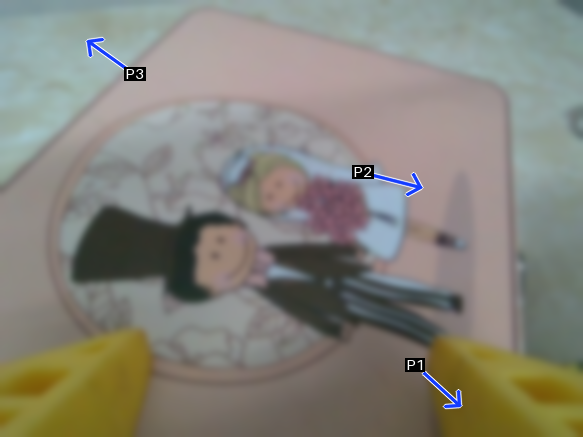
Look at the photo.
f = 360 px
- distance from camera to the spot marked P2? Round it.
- 14 cm from the camera.
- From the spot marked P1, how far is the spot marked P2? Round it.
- Roughly 8 cm.
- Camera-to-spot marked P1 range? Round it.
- It's about 8 cm away.
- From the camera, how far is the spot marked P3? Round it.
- 32 cm.
